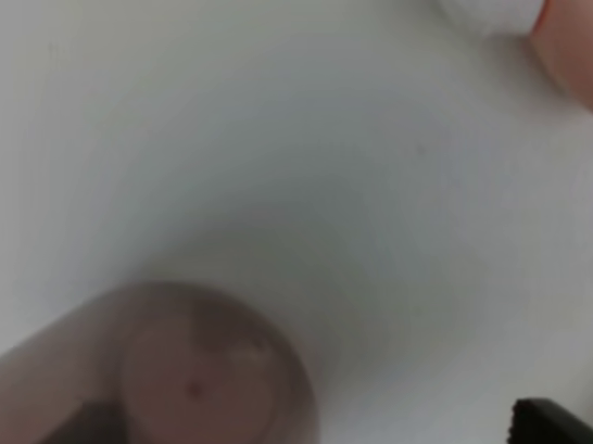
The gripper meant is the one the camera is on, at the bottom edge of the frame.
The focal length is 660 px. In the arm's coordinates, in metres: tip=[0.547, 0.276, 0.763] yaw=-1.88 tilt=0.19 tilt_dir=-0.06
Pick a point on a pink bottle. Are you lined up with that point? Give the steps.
Pink bottle: pixel (584, 40)
Spot straight below the gripper: (317, 346)
Gap right in the image ≈ 0.047 m
Gap up in the image ≈ 0.069 m
Image right, in the arm's axes = (cos(yaw), sin(yaw)) = (cos(-1.88), sin(-1.88)) = (-0.304, -0.953)
Image up, in the arm's axes = (-sin(yaw), cos(yaw)) = (0.953, -0.304)
Move = gap right × image right + gap up × image up = 0.047 × (-0.304, -0.953) + 0.069 × (0.953, -0.304) = (0.051, -0.066) m
Target = tip + move = (0.547, 0.276) + (0.051, -0.066) = (0.598, 0.210) m
Distance to move = √(0.051² + (-0.066)²) = 0.083 m
Lined up (within 0.02 m)? 0.083 ≥ 0.02, so no
